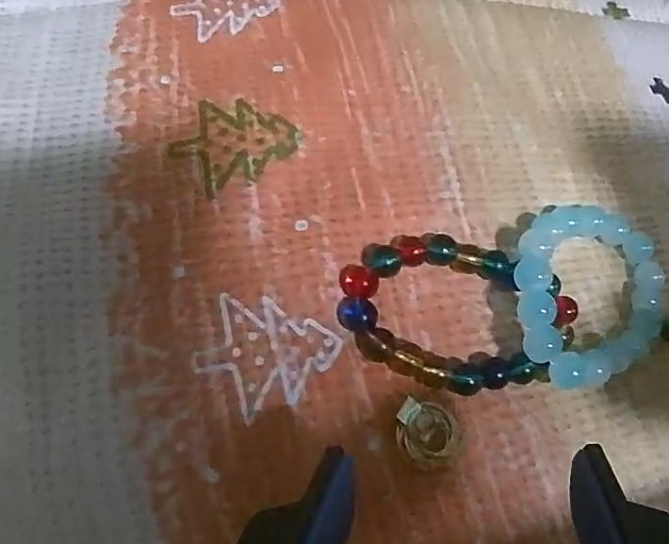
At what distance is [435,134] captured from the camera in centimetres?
19.9

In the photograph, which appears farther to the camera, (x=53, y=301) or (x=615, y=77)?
(x=615, y=77)

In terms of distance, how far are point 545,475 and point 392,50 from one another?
0.533 ft

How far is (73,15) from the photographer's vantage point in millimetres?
198

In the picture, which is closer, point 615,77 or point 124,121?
point 124,121

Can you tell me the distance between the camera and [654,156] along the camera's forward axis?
21.5 cm

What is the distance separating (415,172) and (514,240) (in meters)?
0.041

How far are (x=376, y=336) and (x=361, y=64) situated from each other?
0.105 metres

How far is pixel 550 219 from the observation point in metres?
0.187

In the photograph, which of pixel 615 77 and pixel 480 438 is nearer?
pixel 480 438

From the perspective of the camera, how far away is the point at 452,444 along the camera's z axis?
0.506ft

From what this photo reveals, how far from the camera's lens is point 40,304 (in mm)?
152

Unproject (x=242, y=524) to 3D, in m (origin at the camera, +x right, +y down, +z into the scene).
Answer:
(-0.025, 0.062, 0.136)

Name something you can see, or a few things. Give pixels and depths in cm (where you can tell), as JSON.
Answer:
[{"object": "striped blanket", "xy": [26, 170], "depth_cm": 16.9}, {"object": "small gold ring", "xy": [427, 436]}, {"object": "light blue bead bracelet", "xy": [589, 302]}, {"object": "multicolour bead bracelet", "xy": [422, 316]}]

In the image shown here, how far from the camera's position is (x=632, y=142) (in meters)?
0.216

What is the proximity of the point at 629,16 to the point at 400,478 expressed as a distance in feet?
0.843

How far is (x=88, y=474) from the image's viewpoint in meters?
0.135

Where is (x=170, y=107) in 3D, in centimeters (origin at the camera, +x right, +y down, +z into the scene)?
(-5.7, -5.5, 18.7)
